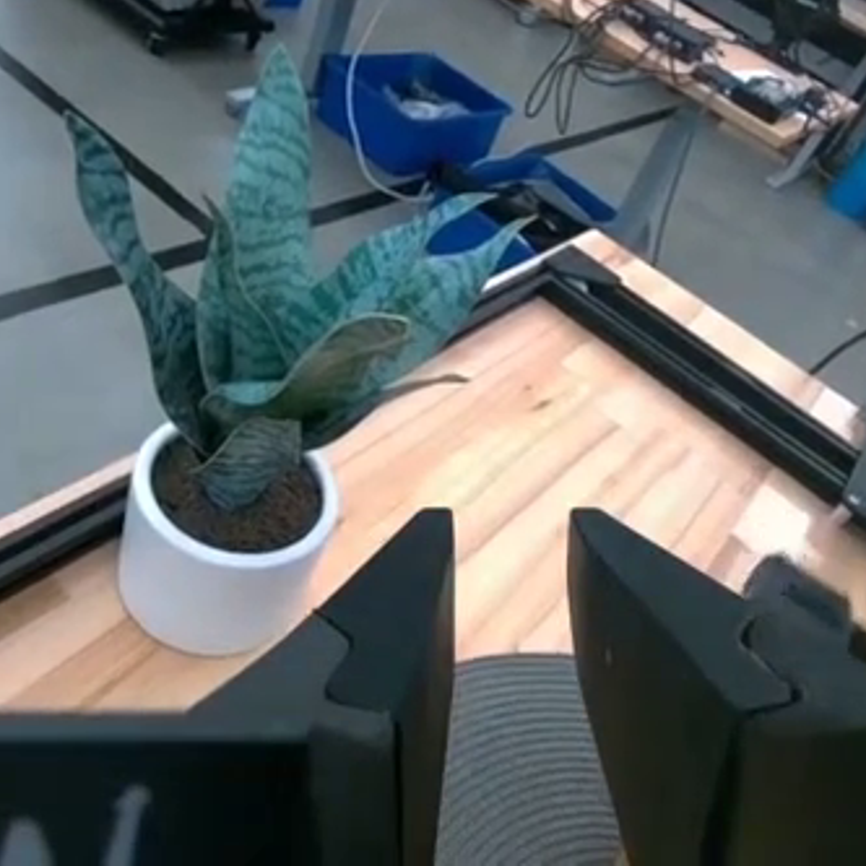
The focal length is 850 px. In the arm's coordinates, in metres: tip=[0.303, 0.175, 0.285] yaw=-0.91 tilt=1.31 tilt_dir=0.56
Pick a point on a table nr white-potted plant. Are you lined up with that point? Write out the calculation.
Table nr white-potted plant: at (237, 425)
Spot straight below the gripper: below the image
Error right in the image ≈ -0.042 m
Error up in the image ≈ 0.191 m
Image right, in the arm's axes = (cos(yaw), sin(yaw)) = (cos(-0.91), sin(-0.91)) = (0.614, -0.790)
Image up, in the arm's axes = (-sin(yaw), cos(yaw)) = (0.790, 0.614)
Move = error right · image right + error up · image up = -0.042 · (0.614, -0.790) + 0.191 · (0.790, 0.614) = (0.125, 0.150) m
New position = tip + move = (0.303, 0.175) + (0.125, 0.150) = (0.428, 0.325) m
Length of the move = √(0.125² + 0.150²) = 0.195 m
Lined up (within 0.02 m)? 0.195 ≥ 0.02, so no
